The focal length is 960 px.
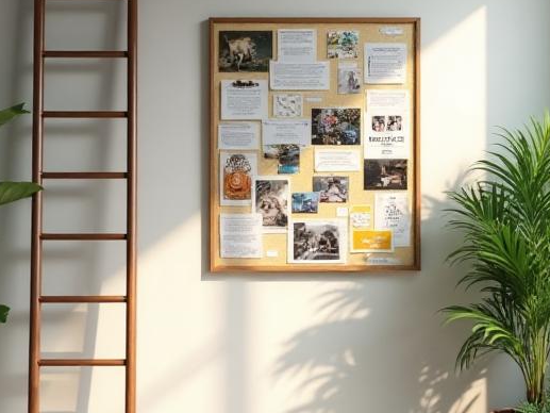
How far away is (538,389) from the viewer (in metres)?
3.97

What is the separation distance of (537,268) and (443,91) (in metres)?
0.98

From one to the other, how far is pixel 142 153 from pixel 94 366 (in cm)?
98

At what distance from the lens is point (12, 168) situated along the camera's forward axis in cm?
442

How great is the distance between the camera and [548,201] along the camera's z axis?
157 inches

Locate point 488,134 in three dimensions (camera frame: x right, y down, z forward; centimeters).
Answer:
(98, -33, 436)

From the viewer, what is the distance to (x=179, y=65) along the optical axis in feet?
14.4

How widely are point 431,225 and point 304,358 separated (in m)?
0.84

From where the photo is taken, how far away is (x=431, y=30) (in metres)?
4.38

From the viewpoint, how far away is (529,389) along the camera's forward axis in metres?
3.99

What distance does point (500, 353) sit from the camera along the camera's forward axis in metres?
4.30

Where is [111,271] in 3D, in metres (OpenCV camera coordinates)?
(-0.74, 0.30, 4.37)

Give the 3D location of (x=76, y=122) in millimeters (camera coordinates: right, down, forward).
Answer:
(-908, -381, 4420)

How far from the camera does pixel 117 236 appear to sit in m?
4.22

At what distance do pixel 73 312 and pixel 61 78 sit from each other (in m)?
1.07

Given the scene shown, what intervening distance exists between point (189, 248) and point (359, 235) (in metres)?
0.77

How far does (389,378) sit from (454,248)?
662 millimetres

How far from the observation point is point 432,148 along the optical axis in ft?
14.3
